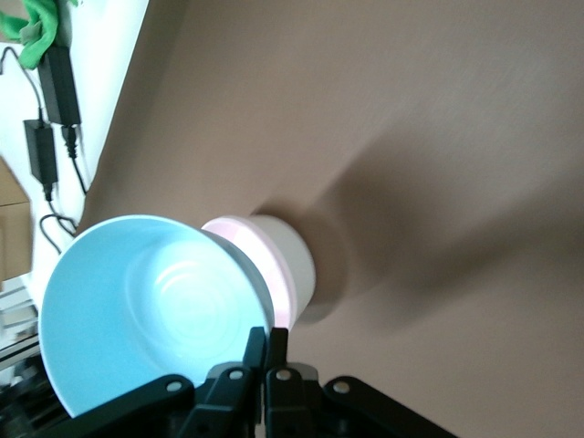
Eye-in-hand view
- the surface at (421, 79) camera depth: 22.1 cm
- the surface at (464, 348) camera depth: 25.0 cm
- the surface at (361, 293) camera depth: 29.3 cm
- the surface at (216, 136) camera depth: 35.1 cm
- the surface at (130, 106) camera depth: 43.5 cm
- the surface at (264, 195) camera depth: 33.2 cm
